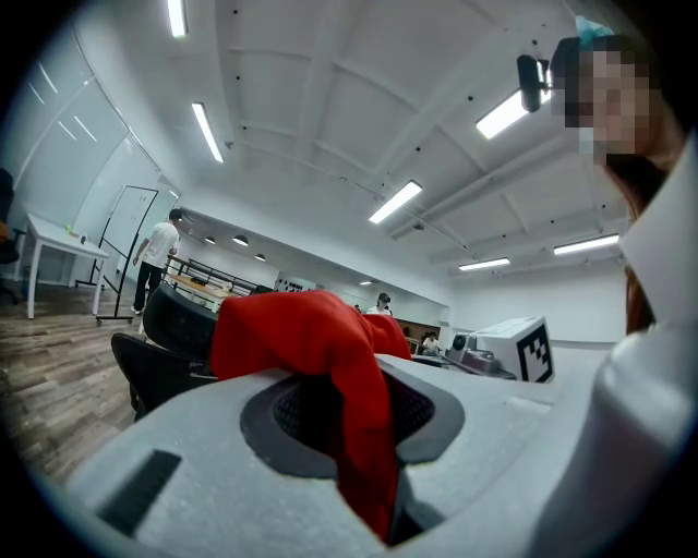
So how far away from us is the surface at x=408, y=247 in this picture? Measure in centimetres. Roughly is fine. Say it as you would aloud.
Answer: four hundred ninety-six centimetres
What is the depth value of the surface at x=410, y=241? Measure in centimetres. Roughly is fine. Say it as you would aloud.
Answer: four hundred eighty-one centimetres
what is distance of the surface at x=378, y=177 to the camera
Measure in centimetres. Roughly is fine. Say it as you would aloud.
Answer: two hundred ninety-seven centimetres
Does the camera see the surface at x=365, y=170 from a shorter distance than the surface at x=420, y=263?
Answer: yep
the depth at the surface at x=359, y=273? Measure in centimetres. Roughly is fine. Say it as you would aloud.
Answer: four hundred thirty-three centimetres
